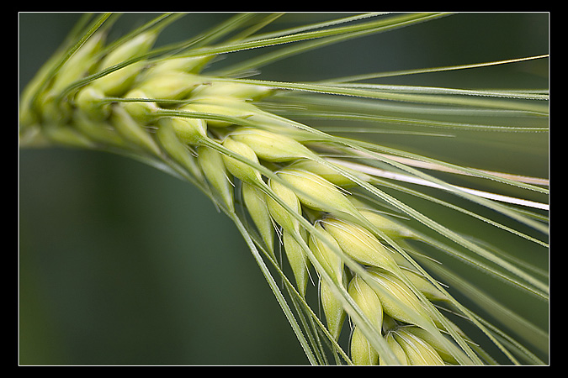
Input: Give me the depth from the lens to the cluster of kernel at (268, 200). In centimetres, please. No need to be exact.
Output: It's roughly 8 cm from the lens.
